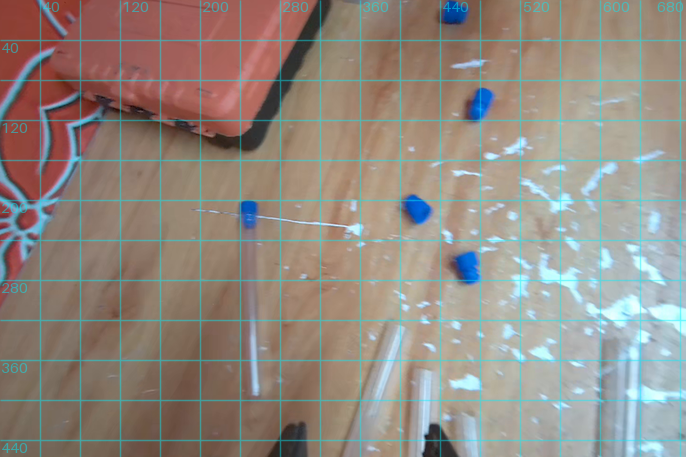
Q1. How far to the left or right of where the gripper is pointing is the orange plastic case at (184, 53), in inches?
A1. Left: 6.7 inches.

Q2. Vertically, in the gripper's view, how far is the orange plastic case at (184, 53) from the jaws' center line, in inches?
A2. Up: 4.6 inches.

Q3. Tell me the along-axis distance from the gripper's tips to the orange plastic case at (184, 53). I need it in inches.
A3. Roughly 11.1 inches.

